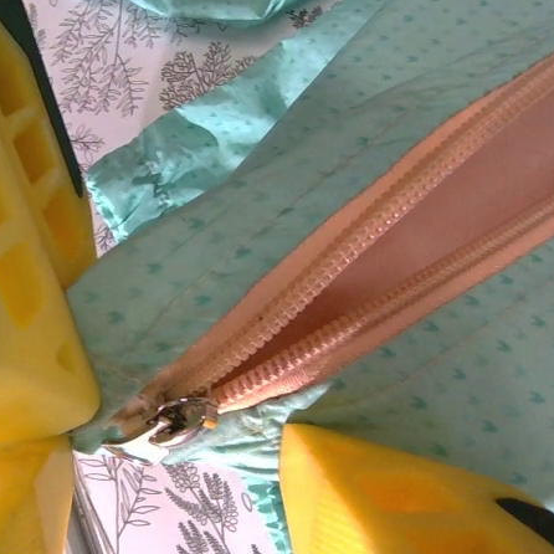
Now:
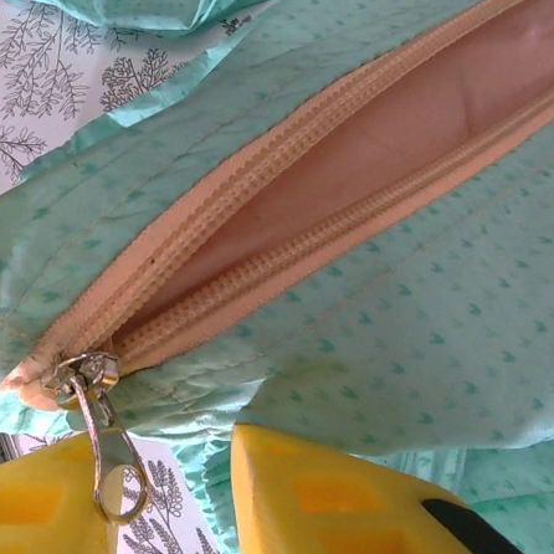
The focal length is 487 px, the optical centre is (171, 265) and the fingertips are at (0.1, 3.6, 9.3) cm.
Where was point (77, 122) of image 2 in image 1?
[137, 119]
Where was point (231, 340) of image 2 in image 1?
[325, 391]
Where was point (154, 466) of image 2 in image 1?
[210, 478]
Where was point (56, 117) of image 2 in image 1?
[114, 114]
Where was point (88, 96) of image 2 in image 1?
[147, 92]
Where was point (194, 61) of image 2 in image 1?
[266, 54]
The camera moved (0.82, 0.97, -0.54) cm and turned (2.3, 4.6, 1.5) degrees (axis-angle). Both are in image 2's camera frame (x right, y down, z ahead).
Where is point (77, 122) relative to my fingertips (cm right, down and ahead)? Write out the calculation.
Match in image 1: (137, 119)
Lens distortion: small
Without the rotation = (137, 119) rotated by (-2.3, -4.6, -1.5) degrees = (94, 140)
Disparity in y = 140 − 122 = 18 px
Pixels from centre = 140 − 265 = -125 px
Depth = (focal length × move down − pixels from centre × move ahead) / disparity = (487 × 0.97 − (-125) × (-0.54)) / 18 = (472.39 − 67.5) / 18 = 404.89 / 18 = 22.5 cm
Right of the camera = (x − centre x) × depth / focal length = (77 − 171) × 22.5 / 487 = -4.3 cm
Down from the camera = (y − centre y) × depth / focal length = (122 − 265) × 22.5 / 487 = -6.6 cm
From the fingertips = (right, down, depth) − fingertips = (-4.3, -6.6, 22.5) − (0.1, 3.6, 9.3) = (-4.4, -10.2, 13.2) cm
Is that point where the fingertips would close? no
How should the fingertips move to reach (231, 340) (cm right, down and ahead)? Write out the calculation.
Match in image 1: (325, 391)
Lens distortion: small
Without the rotation = (325, 391) rotated by (-2.3, -4.6, -1.5) degrees = (288, 406)
Disparity in y = 406 − 340 = 66 px
Pixels from centre = 406 − 265 = 141 px
Depth = (focal length × move down − pixels from centre × move ahead) / disparity = (487 × 0.97 − 141 × (-0.54)) / 66 = (472.39 − (-76.14)) / 66 = 548.53 / 66 = 8.3 cm
Right of the camera = (x − centre x) × depth / focal length = (231 − 171) × 8.3 / 487 = 1.0 cm
Down from the camera = (y − centre y) × depth / focal length = (340 − 265) × 8.3 / 487 = 1.3 cm
From the fingertips = (right, down, depth) − fingertips = (1.0, 1.3, 8.3) − (0.1, 3.6, 9.3) = (0.9, -2.3, -1.0) cm
Is that point where the fingertips would close? no
